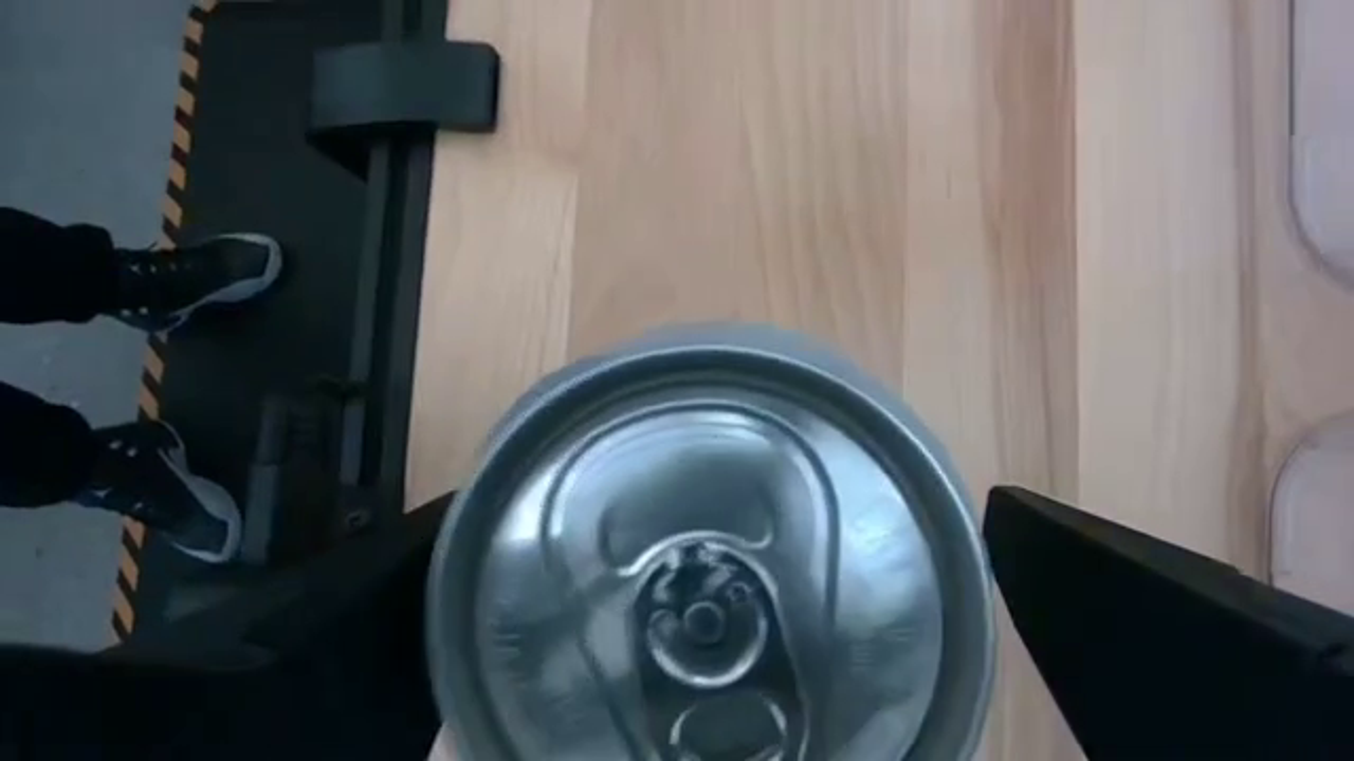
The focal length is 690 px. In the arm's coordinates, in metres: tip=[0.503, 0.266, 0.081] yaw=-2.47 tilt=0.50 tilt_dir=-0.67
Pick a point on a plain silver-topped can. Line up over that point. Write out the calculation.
Plain silver-topped can: pixel (711, 580)
Spot straight below the gripper: (747, 501)
Error right in the image ≈ -0.003 m
Error up in the image ≈ -0.008 m
Image right, in the arm's axes = (cos(yaw), sin(yaw)) = (cos(-2.47), sin(-2.47)) = (-0.783, -0.622)
Image up, in the arm's axes = (-sin(yaw), cos(yaw)) = (0.622, -0.783)
Move = error right · image right + error up · image up = -0.003 · (-0.783, -0.622) + (-0.008) · (0.622, -0.783) = (-0.003, 0.008) m
Target = tip + move = (0.503, 0.266) + (-0.003, 0.008) = (0.500, 0.274) m
Length of the move = √((-0.003)² + 0.008²) = 0.009 m
Lined up before the move (within 0.02 m)? 0.009 < 0.02, so yes
